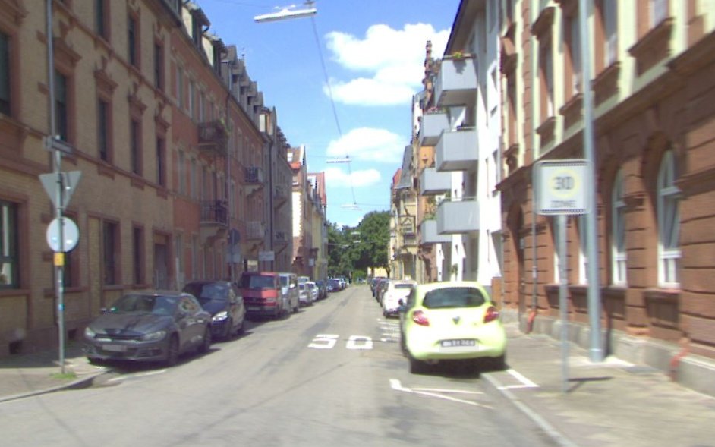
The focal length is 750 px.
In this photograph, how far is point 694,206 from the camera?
34.9ft

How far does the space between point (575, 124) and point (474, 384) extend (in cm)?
714

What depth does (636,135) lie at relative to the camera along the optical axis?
43.7 ft

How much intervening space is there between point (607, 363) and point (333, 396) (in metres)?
5.67

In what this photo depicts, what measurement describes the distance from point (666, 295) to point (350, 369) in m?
5.11

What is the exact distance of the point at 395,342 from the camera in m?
19.2

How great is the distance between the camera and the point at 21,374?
12048 millimetres

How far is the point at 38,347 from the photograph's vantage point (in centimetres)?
1555

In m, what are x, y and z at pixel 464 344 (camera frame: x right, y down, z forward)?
(1.72, 1.92, 12.56)

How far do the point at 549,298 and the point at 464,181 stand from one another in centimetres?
1556

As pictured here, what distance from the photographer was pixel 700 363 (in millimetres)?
10229

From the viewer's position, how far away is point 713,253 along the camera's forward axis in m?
10.1

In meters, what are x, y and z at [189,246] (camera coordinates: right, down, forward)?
(-7.19, 0.90, 31.08)

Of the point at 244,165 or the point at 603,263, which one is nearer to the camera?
the point at 603,263

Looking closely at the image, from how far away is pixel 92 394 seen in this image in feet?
34.3

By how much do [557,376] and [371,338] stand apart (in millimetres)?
8640

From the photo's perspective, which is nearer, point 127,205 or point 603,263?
point 603,263

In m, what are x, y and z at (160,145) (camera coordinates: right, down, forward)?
(-7.47, -2.86, 27.72)

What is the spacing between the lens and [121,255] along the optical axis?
22.2m

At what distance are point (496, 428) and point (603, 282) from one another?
7.72m

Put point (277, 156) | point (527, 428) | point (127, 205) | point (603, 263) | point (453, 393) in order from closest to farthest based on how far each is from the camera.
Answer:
1. point (527, 428)
2. point (453, 393)
3. point (603, 263)
4. point (127, 205)
5. point (277, 156)

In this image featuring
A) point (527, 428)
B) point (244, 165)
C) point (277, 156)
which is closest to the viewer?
point (527, 428)

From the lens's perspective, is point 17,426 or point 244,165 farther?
point 244,165
